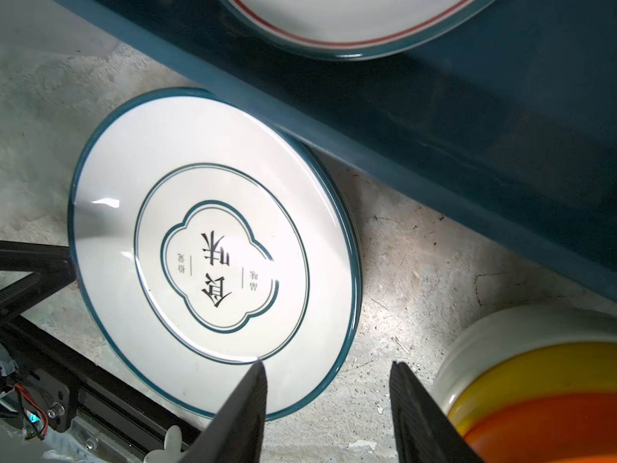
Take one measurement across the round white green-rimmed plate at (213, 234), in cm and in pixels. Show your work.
True size ≈ 19.8 cm
Opposite edges: (72, 182), (353, 337)
Size in pixels = sqrt((353 - 72)^2 + (337 - 182)^2) = 321 px
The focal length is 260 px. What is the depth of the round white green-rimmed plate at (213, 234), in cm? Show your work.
Depth = focal length * true size / size in pixels = 260 * 19.8 / 321 = 16.0 cm
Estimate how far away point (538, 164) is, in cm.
13.4
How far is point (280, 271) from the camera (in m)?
0.167
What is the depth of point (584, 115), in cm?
12.6
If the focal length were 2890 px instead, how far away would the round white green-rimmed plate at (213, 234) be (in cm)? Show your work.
Depth = focal length * true size / size in pixels = 2890 * 19.8 / 321 = 178.3 cm
